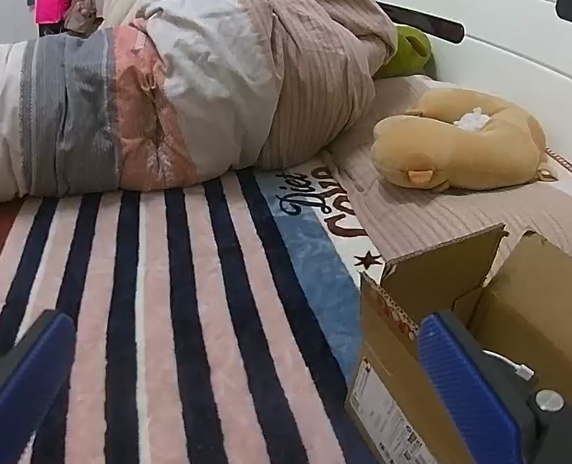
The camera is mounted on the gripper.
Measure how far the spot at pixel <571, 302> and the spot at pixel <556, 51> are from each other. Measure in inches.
24.8
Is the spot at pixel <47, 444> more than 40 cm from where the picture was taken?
Nope.
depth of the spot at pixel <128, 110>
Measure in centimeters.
56.6
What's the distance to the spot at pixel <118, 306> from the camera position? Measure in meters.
0.446
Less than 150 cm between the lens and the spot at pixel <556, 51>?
Yep.
